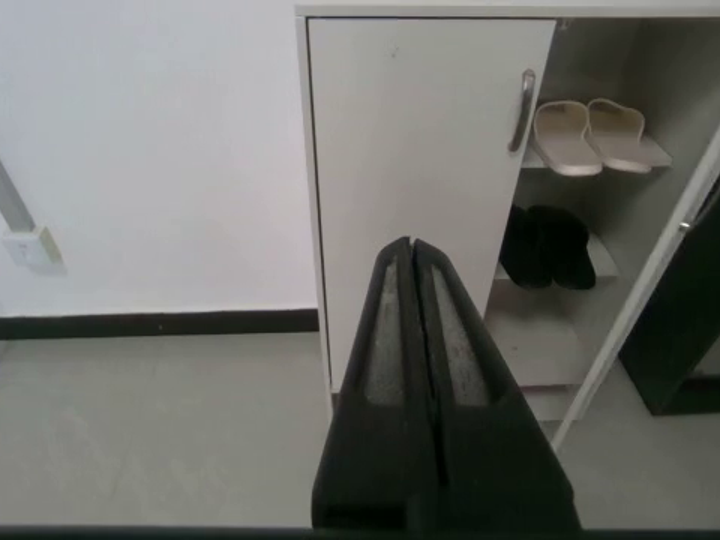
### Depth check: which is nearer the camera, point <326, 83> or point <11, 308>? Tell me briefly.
The closer one is point <326, 83>.

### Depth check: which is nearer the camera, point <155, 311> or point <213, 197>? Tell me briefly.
The closer one is point <213, 197>.

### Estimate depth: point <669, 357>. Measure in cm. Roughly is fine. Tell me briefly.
About 103 centimeters from the camera.

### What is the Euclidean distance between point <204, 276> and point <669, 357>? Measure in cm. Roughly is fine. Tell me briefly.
Approximately 105 centimeters.

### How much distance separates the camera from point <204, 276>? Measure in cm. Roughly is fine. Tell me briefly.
It's about 115 centimeters away.

